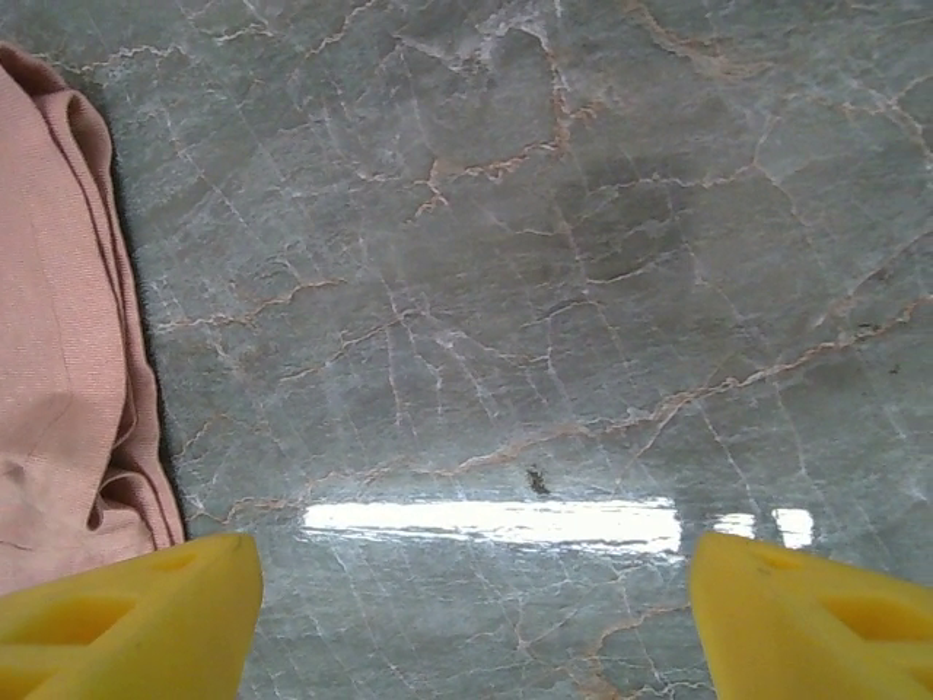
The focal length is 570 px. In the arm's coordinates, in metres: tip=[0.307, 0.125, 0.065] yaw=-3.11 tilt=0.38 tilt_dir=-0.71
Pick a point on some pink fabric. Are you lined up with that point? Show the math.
Pink fabric: pixel (85, 492)
Where the gripper would land: (530, 451)
Error right in the picture ~ -0.123 m
Error up in the picture ~ -0.019 m
Picture right, in the arm's axes = (cos(yaw), sin(yaw)) = (cos(-3.11), sin(-3.11)) = (-1.000, -0.032)
Picture up, in the arm's axes = (-sin(yaw), cos(yaw)) = (0.032, -1.000)
Move = error right * picture right + error up * picture up = -0.123 * (-1.000, -0.032) + (-0.019) * (0.032, -1.000) = (0.122, 0.023) m
Goal = tip + move = (0.307, 0.125) + (0.122, 0.023) = (0.429, 0.148) m
Distance to move = sqrt(0.122**2 + 0.023**2) = 0.124 m
Lined up (within 0.02 m)? 0.124 >= 0.02, so no
